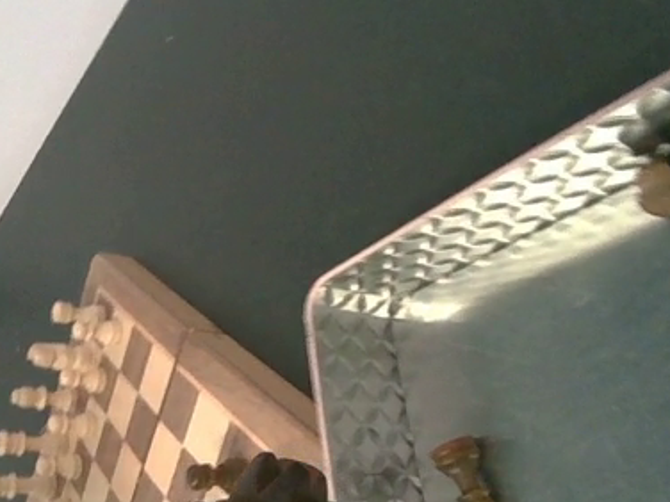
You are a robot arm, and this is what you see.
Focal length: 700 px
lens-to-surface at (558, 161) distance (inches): 8.1
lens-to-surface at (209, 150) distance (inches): 16.6
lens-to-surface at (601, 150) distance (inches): 8.1
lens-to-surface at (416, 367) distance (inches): 10.7
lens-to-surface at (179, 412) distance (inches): 13.7
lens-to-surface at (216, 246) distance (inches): 15.6
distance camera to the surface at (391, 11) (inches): 12.9
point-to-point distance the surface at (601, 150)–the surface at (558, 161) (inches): 0.4
